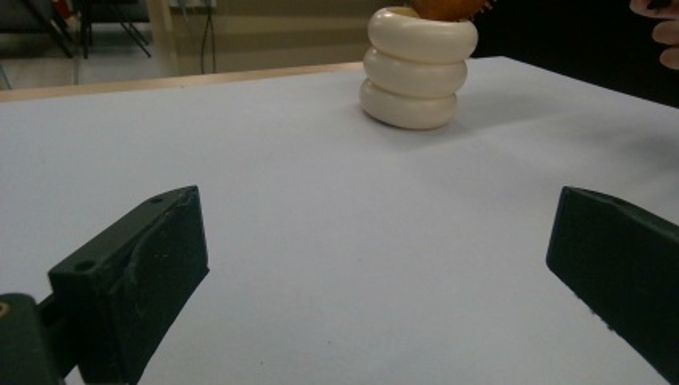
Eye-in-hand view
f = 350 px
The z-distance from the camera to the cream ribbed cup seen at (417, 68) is 31 cm.
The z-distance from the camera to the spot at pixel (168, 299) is 8 cm.
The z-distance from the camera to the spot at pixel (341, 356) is 15 cm.
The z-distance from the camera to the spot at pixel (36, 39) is 297 cm.
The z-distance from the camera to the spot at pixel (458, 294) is 18 cm.
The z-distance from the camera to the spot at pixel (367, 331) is 16 cm.
